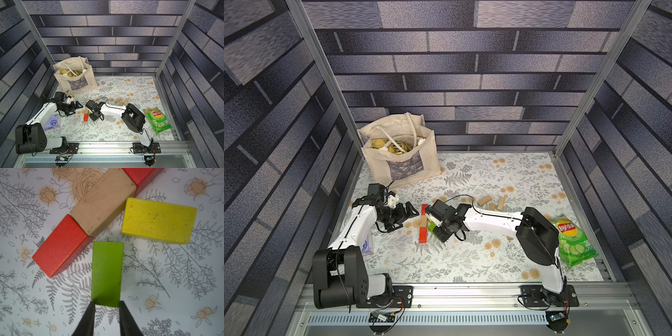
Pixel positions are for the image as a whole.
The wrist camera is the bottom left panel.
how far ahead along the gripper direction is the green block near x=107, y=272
0.009 m from the fingertips.
